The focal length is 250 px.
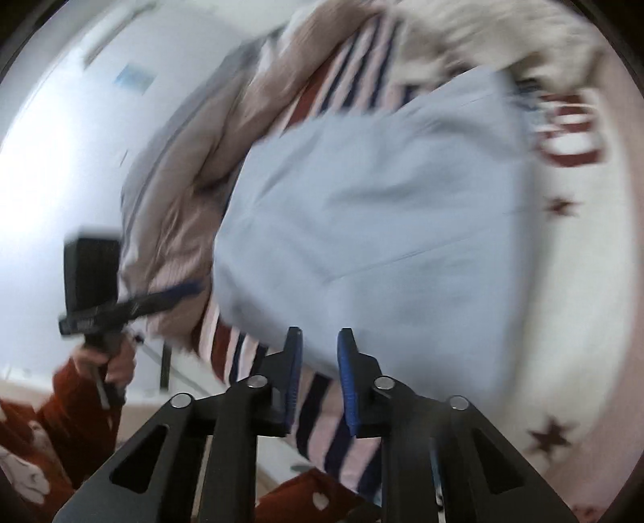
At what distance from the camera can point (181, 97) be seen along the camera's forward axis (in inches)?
71.49

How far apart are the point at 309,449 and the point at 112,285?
0.347 m

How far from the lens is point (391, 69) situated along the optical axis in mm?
355

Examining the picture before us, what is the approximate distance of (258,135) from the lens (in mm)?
680

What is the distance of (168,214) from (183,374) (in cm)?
181.9

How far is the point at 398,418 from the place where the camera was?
6.3 cm

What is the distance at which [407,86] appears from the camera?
1.079 feet

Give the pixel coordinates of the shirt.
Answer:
(382, 225)

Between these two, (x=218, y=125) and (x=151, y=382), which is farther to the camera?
(x=151, y=382)

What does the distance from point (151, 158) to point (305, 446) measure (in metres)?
0.769

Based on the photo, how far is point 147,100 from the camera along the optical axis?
155.6 cm

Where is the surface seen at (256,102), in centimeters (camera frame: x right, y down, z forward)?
(-18.2, -50.6, 59.1)

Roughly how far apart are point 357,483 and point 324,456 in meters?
0.063

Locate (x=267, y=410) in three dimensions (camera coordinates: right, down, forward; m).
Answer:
(-0.017, 0.046, 0.074)

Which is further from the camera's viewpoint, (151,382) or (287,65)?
(151,382)

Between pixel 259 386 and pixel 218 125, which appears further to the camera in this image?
pixel 218 125

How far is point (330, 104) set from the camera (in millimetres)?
470

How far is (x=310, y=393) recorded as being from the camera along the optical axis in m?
0.311
